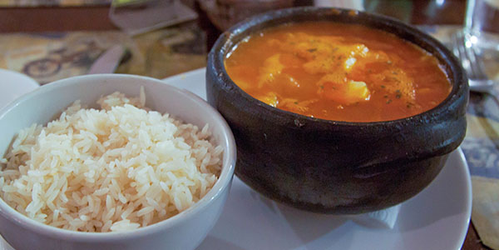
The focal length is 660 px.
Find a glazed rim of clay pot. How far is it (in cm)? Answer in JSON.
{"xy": [353, 19], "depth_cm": 57.9}
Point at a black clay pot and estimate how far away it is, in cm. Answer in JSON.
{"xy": [336, 145], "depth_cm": 43.6}
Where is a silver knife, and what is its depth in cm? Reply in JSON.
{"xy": [107, 61], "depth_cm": 65.9}
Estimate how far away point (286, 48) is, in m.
0.549
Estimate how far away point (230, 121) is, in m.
0.474
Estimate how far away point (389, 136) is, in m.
0.434
